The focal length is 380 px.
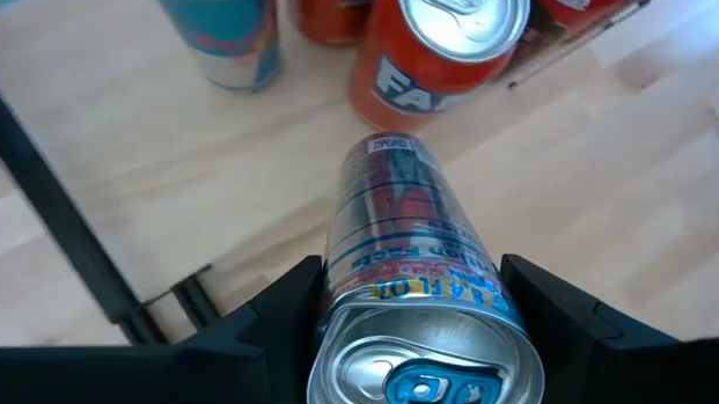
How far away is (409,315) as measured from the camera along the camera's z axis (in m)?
0.069

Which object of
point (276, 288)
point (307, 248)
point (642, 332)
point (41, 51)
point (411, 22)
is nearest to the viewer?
point (642, 332)

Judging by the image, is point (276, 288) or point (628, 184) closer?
point (276, 288)

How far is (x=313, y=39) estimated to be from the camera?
259 millimetres

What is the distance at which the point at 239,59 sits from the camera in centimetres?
20.1

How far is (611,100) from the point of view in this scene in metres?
0.461

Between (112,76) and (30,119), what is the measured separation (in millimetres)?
55

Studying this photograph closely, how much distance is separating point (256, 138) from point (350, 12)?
0.099 m

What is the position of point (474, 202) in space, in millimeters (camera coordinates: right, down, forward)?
(132, 0, 429)

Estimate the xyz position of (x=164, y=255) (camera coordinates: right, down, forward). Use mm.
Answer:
(-125, 34, 241)

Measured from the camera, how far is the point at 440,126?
16.78 inches

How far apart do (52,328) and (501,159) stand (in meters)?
0.491

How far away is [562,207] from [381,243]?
1.416 feet

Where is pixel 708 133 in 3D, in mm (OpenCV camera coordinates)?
(460, -90, 481)

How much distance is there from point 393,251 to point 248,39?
152 mm

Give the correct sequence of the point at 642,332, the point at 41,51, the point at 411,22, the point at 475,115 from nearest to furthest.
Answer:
the point at 642,332, the point at 411,22, the point at 41,51, the point at 475,115

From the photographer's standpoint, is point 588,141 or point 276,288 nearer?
point 276,288

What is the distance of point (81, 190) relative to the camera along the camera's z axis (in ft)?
0.778

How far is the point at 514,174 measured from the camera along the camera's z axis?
0.437 metres

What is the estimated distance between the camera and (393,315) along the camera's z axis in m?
0.069

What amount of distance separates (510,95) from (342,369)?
1.447ft

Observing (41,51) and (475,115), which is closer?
(41,51)

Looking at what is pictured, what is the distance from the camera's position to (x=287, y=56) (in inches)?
10.12
